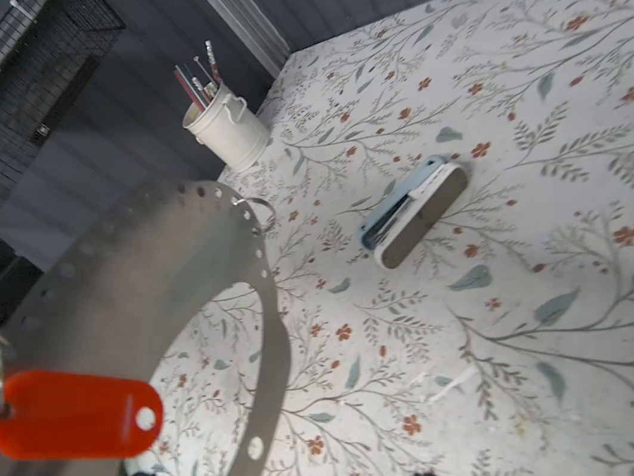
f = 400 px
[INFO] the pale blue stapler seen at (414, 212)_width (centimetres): 4.7
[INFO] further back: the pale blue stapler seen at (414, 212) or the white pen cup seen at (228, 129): white pen cup
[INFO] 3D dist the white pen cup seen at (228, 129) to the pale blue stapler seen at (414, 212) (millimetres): 396
